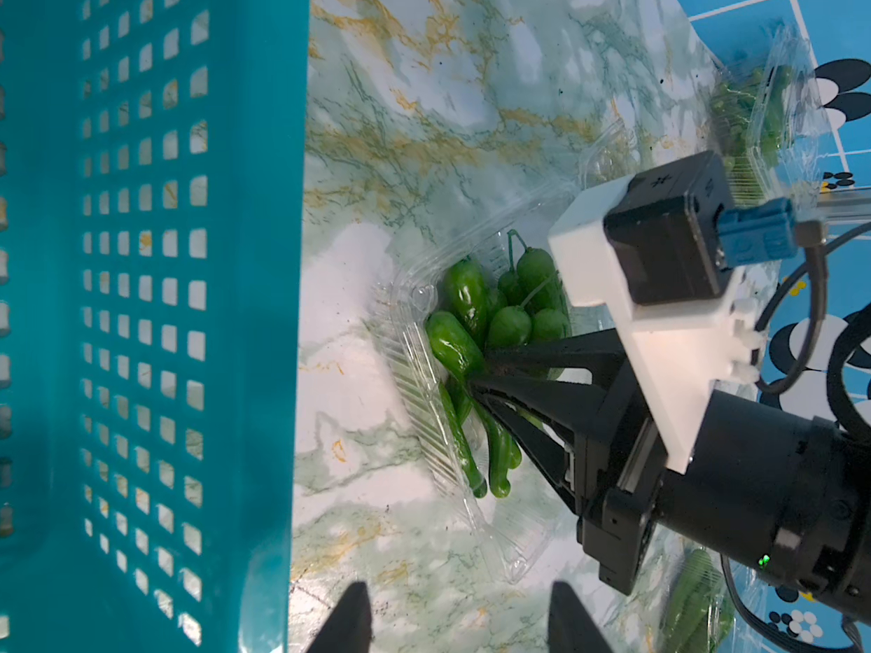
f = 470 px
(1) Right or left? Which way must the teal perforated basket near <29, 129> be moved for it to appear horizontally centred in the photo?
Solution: right
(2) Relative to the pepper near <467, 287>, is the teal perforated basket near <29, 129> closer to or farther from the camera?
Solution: closer
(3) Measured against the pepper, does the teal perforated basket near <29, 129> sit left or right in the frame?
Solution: left
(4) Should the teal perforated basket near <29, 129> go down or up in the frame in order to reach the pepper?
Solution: down
